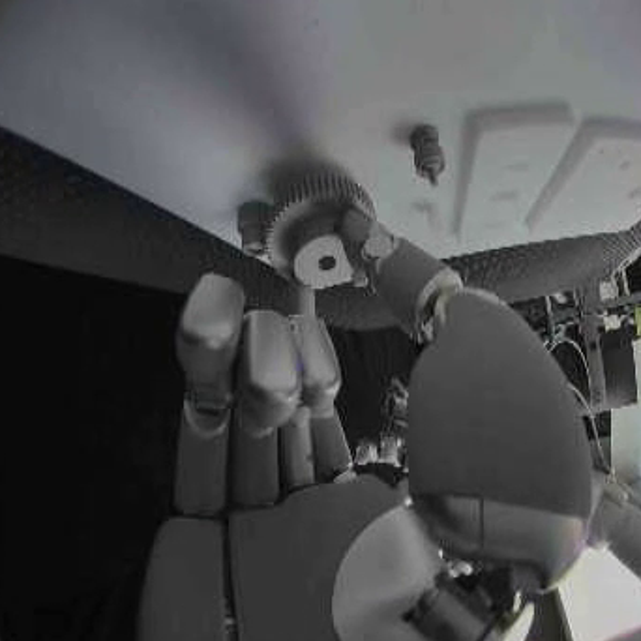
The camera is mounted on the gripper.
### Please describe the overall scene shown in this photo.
A robotic hand with jointed fingers reaches towards a pale surface and grips a toothed gear between its thumb and a finger. Small dark fittings and raised or recessed oblong shapes are visible on or near the surface. The background is largely dark, with some equipment and wiring visible towards the right, and the image appears almost entirely in shades of grey.

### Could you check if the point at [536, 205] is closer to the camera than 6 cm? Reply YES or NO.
NO

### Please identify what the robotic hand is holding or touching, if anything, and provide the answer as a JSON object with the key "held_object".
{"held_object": "toothed gear"}

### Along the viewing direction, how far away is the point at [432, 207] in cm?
15.6

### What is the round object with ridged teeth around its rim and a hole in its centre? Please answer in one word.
Gear

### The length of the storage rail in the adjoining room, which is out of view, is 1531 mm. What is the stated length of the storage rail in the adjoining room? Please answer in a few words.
It is 1531 mm.

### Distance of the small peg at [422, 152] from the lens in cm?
9.4

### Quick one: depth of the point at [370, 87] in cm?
7.9

